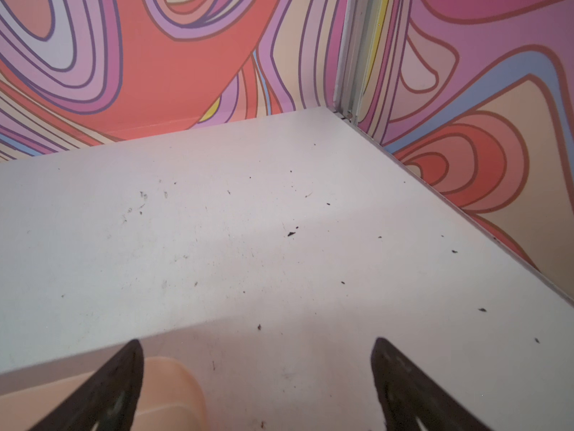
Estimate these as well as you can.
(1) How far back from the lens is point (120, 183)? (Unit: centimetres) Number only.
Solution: 27.7
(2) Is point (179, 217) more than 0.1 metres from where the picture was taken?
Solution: yep
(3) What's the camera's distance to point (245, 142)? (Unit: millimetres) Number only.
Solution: 348
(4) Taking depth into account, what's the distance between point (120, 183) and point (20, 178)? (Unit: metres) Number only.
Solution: 0.155
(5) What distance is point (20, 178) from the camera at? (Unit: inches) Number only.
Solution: 11.2
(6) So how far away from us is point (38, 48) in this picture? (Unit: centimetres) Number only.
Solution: 28.9
